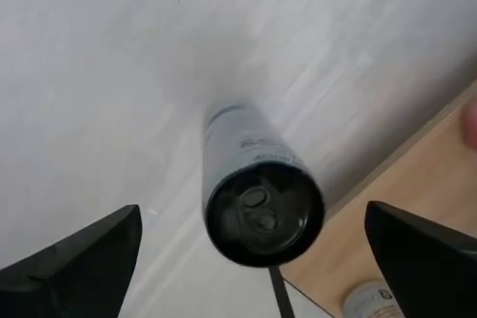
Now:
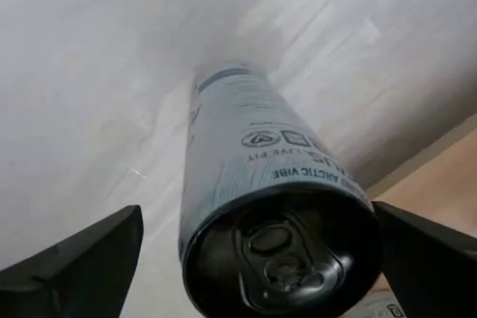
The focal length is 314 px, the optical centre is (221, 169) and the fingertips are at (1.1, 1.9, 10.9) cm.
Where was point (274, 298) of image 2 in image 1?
[262, 239]
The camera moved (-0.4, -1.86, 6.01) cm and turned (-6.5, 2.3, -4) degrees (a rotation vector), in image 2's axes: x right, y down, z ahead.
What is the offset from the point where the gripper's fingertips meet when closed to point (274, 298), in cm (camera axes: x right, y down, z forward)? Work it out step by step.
Same point in image 1: (262, 239)
Lens distortion: small
Corrected for the turn = (262, 239) rotated by (6.5, -2.3, 4) degrees = (245, 204)
Parallax in y = 204 − 298 = -94 px
Pixels from centre = 204 − 169 = 35 px
Depth = (focal length × move down − pixels from centre × move ahead) / parallax = (314 × (-1.86) − 35 × 6.01) / (-94) = (-584.04 − 210.35) / (-94) = -794.39 / (-94) = 8.5 cm
Right of the camera = (x − centre x) × depth / focal length = (274 − 221) × 8.5 / 314 = 1.4 cm
Down from the camera = (y − centre y) × depth / focal length = (298 − 169) × 8.5 / 314 = 3.5 cm
From the fingertips = (right, down, depth) − fingertips = (1.4, 3.5, 8.5) − (1.1, 1.9, 10.9) = (0.3, 1.6, -2.4) cm
Would closing now pinch that exact spot? maybe
